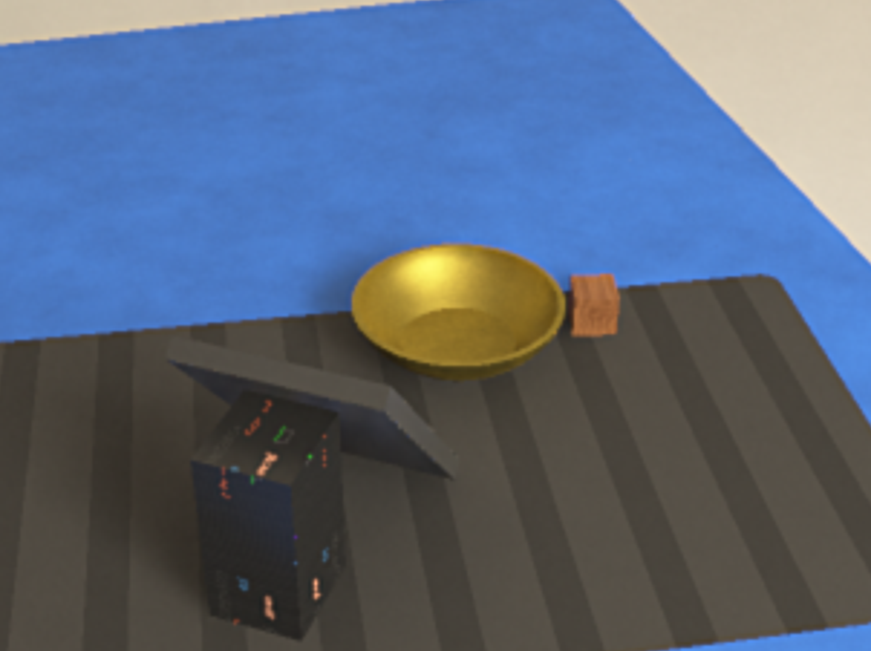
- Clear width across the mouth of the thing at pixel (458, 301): 127mm
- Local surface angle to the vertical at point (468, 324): 89 deg
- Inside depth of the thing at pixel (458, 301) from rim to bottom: 32mm
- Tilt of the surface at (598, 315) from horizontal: 89 deg
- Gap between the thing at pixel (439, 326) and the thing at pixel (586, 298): 9mm
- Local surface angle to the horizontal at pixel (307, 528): 90 deg
